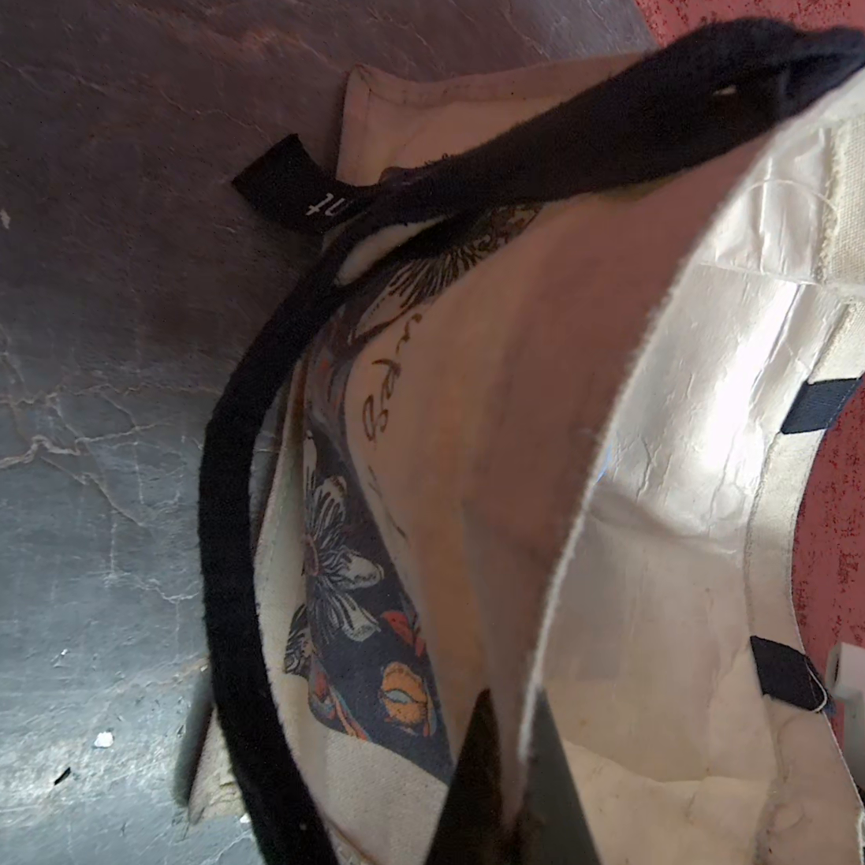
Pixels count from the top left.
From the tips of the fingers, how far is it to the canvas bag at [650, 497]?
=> 27.2 cm
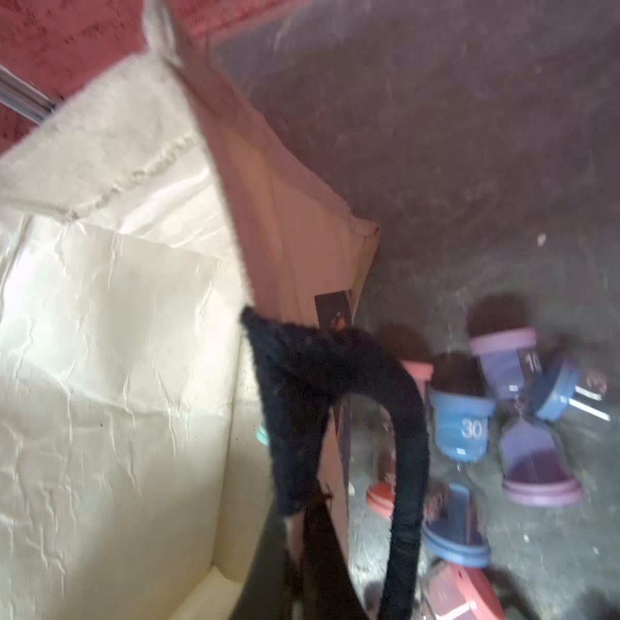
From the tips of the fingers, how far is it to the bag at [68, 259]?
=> 18.1 cm
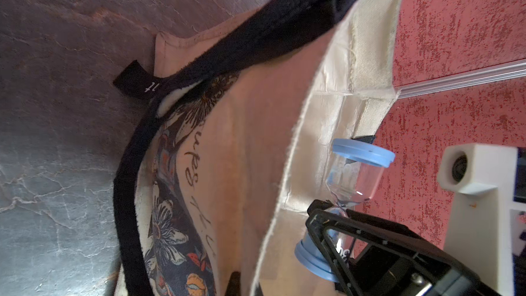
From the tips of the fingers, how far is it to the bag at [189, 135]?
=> 8.8 cm
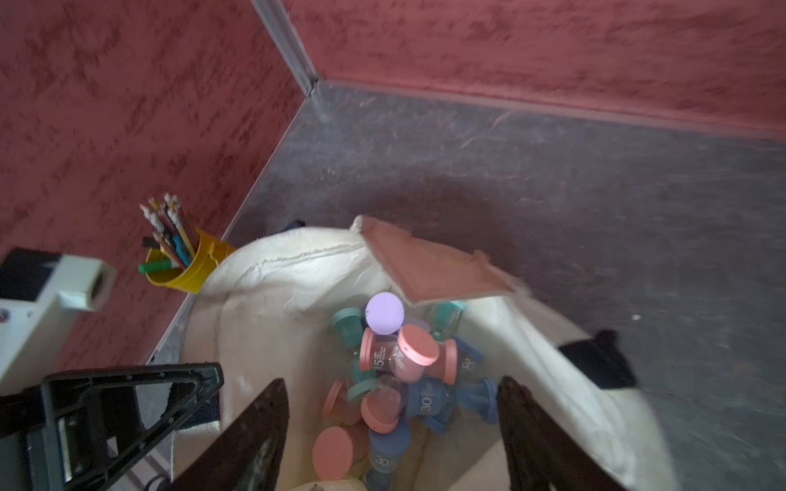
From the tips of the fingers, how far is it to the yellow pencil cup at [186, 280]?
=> 41.2 cm
